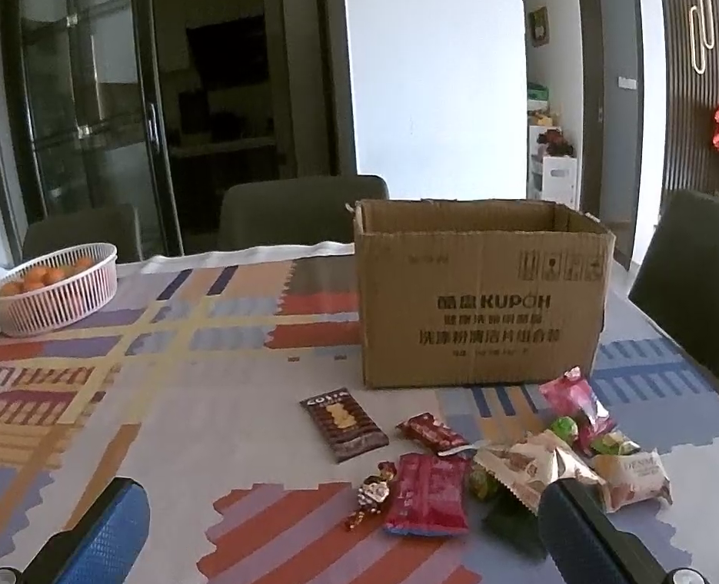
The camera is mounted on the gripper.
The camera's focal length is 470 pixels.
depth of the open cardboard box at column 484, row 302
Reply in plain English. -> In camera coordinates, the open cardboard box at column 484, row 302 has a depth of 16 inches.
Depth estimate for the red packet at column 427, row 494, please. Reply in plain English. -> From the viewpoint of this photo, the red packet at column 427, row 494 is 12 inches away.
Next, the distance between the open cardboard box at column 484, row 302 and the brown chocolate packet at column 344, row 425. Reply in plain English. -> The distance from the open cardboard box at column 484, row 302 to the brown chocolate packet at column 344, row 425 is 6 inches.
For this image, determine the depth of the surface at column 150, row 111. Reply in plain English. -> Measured from the camera, the surface at column 150, row 111 is 64 inches away.
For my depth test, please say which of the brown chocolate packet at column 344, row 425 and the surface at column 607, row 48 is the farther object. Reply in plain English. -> Measured from the camera, the farther of the brown chocolate packet at column 344, row 425 and the surface at column 607, row 48 is the surface at column 607, row 48.
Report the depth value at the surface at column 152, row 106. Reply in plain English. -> The picture puts the surface at column 152, row 106 at a depth of 63 inches.
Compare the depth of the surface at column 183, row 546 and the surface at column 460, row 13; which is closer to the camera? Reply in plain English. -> Between the surface at column 460, row 13 and the surface at column 183, row 546, the nearer to the camera turns out to be the surface at column 183, row 546.
